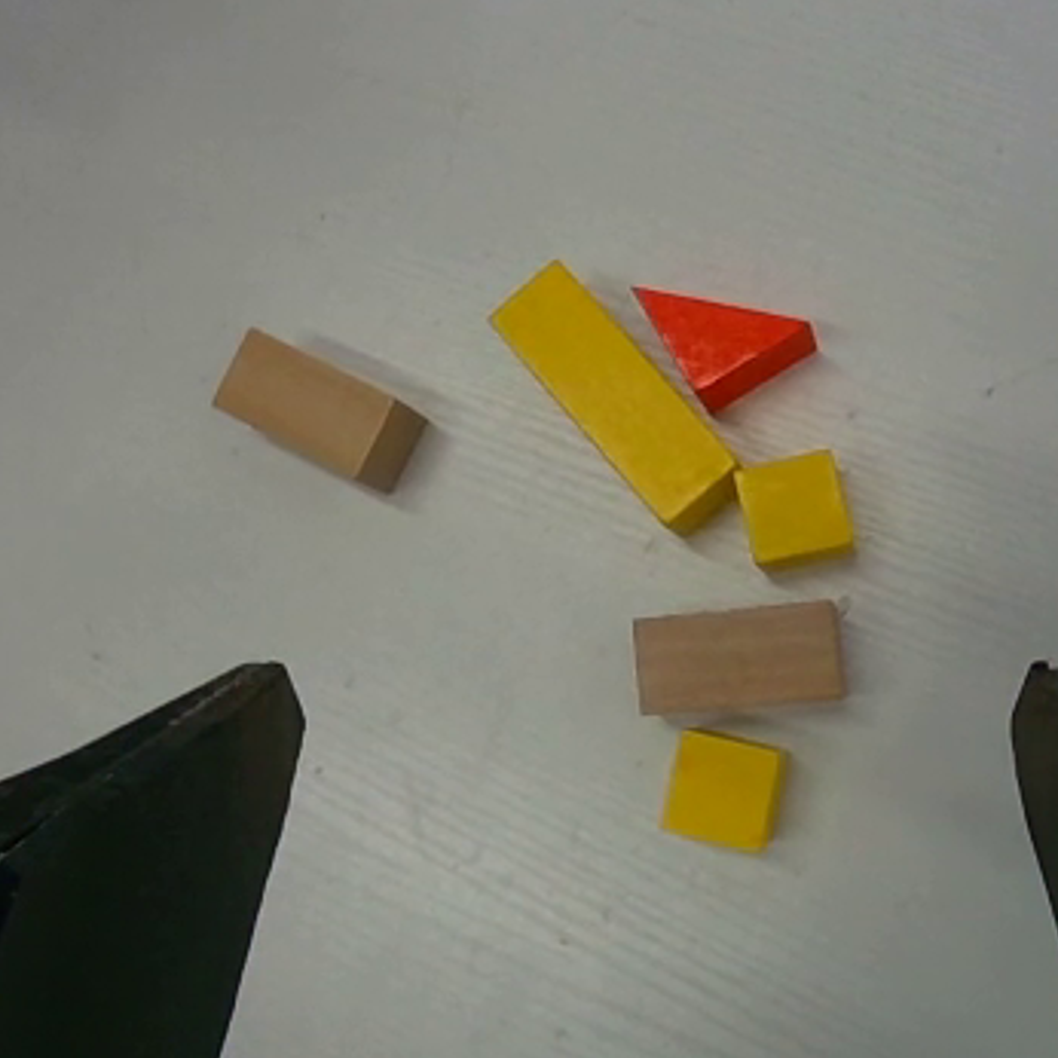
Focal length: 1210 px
Prompt: Which way should I slide the picture under the crop box to centre the separate tan block at x=356, y=429, right or left?
Response: right

Prompt: Suppose the yellow cube at x=796, y=499 slid a tiny bit left within the picture. Would its on-screen distance from the long yellow block at x=567, y=337 grow?
Response: no

Prompt: After a quarter turn counterclockwise, is the separate tan block at x=356, y=429 below or above the long yellow block at x=567, y=337?
Response: below

